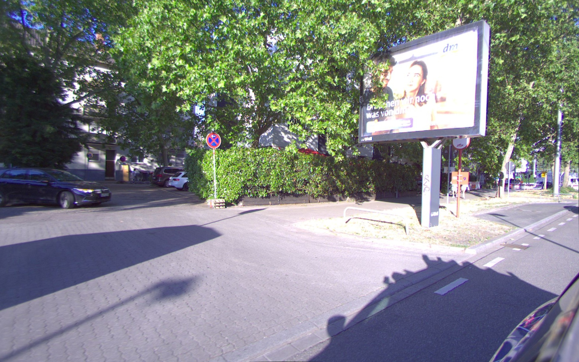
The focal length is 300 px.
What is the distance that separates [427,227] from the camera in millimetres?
7910

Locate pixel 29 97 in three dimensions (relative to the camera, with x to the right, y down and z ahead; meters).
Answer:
(-13.62, -4.07, 15.91)

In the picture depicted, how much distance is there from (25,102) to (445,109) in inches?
802

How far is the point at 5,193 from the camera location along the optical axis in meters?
10.9

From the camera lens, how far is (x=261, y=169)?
40.3ft

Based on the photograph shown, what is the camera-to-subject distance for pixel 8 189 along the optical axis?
10963 millimetres

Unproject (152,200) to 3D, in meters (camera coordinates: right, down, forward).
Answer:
(-6.39, 1.07, 14.35)

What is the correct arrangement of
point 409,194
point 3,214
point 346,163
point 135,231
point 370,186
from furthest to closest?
point 409,194, point 370,186, point 346,163, point 3,214, point 135,231

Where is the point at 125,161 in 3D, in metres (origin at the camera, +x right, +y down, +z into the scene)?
(-17.15, -1.62, 32.03)

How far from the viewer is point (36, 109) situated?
678 inches

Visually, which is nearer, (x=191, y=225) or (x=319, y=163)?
(x=191, y=225)

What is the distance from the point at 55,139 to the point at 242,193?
1294cm

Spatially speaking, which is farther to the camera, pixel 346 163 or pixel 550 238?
pixel 346 163

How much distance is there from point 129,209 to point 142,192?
9.29m

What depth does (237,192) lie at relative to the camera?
1199cm

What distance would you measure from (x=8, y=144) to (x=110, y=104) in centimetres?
927

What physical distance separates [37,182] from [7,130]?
7.84m

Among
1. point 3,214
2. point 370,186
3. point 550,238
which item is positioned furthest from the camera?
point 370,186

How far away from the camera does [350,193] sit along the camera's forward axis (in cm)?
1735

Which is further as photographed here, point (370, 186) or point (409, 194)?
point (409, 194)

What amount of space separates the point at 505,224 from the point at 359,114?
226 inches

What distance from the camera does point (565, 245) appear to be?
6.83m

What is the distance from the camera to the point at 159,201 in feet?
46.3
